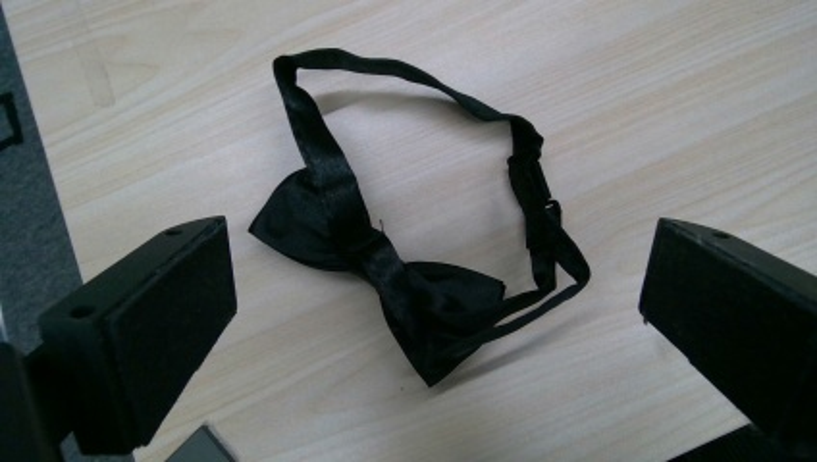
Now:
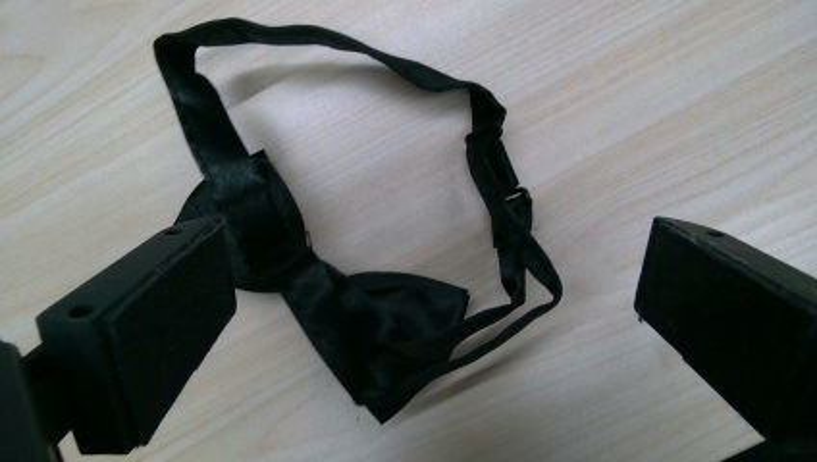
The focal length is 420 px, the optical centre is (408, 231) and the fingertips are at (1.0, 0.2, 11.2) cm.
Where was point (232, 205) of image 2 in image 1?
[328, 190]
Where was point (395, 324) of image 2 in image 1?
[448, 301]
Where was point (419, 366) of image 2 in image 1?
[466, 337]
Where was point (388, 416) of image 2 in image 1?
[434, 382]
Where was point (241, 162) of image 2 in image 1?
[337, 158]
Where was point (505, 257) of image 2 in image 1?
[537, 255]
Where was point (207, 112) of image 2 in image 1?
[310, 118]
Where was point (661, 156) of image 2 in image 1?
[662, 187]
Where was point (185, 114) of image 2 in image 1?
[294, 117]
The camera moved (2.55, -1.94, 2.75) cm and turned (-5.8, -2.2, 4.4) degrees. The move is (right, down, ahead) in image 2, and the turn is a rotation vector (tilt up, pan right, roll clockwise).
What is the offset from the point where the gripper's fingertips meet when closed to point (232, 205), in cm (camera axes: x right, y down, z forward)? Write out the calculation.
In image 1: (328, 190)
Lens distortion: small
Corrected for the turn = (328, 190) rotated by (5.8, 2.2, -4.4) degrees = (339, 153)
Shift in x = 339 - 232 = 107 px
Pixels from centre = 339 - 408 = -69 px
Depth = (focal length * move right - pixels from centre * move ahead) / shift = (420 * 2.55 - (-69) * 2.75) / 107 = (1071 - (-189.75)) / 107 = 1260.75 / 107 = 11.8 cm
Right of the camera = (x - centre x) * depth / focal length = (232 - 408) * 11.8 / 420 = -4.9 cm
Down from the camera = (y - centre y) * depth / focal length = (205 - 231) * 11.8 / 420 = -0.7 cm
Offset = (right, down, depth) - fingertips = (-4.9, -0.7, 11.8) - (1.0, 0.2, 11.2) = (-5.9, -0.9, 0.6) cm
If I closed now, would that point be between the fingertips? no
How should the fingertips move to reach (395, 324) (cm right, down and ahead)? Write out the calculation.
In image 1: (448, 301)
Lens distortion: small
Corrected for the turn = (448, 301) rotated by (5.8, 2.2, -4.4) degrees = (467, 254)
Shift in x = 467 - 395 = 72 px
Pixels from centre = 467 - 408 = 59 px
Depth = (focal length * move right - pixels from centre * move ahead) / shift = (420 * 2.55 - 59 * 2.75) / 72 = (1071 - 162.25) / 72 = 908.75 / 72 = 12.6 cm
Right of the camera = (x - centre x) * depth / focal length = (395 - 408) * 12.6 / 420 = -0.4 cm
Down from the camera = (y - centre y) * depth / focal length = (324 - 231) * 12.6 / 420 = 2.8 cm
Offset = (right, down, depth) - fingertips = (-0.4, 2.8, 12.6) - (1.0, 0.2, 11.2) = (-1.4, 2.6, 1.4) cm
If I closed now, would that point be between the fingertips? no
